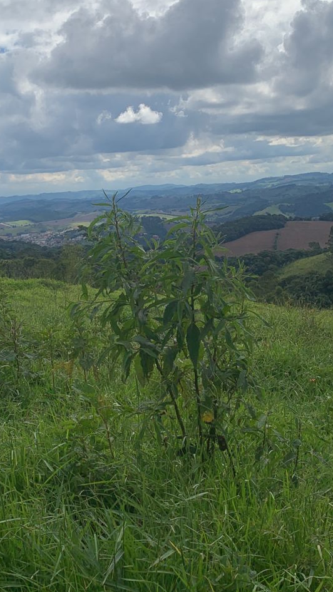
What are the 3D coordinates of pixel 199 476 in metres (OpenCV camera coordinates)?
(0.19, 1.03, 3.46)

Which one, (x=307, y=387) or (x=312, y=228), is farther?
(x=312, y=228)

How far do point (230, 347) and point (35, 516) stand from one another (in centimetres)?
138

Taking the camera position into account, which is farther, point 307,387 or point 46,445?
point 307,387

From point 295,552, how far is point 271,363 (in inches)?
187

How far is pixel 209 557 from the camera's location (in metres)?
2.77

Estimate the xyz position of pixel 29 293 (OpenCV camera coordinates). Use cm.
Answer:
(-369, -6, 1516)

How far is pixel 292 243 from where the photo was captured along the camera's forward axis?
61.4m

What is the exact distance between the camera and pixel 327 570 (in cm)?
274

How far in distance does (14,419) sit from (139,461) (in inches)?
67.7

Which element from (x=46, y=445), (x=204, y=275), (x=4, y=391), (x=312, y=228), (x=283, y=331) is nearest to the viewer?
(x=204, y=275)

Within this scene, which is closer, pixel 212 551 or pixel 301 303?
pixel 212 551

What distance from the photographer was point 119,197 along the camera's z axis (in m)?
3.45

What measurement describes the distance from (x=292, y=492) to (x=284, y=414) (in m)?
1.93

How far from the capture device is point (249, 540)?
9.39ft

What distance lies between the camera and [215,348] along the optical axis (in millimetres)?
3447

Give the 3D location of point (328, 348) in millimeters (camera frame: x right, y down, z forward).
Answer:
(2347, 746, 8653)

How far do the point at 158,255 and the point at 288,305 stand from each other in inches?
451

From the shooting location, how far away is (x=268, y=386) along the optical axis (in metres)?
6.55

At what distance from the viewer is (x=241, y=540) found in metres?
2.83

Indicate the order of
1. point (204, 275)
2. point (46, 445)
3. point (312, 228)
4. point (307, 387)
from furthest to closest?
point (312, 228) → point (307, 387) → point (46, 445) → point (204, 275)

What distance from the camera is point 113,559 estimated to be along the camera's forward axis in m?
2.65

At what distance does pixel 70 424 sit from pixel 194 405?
34.8 inches
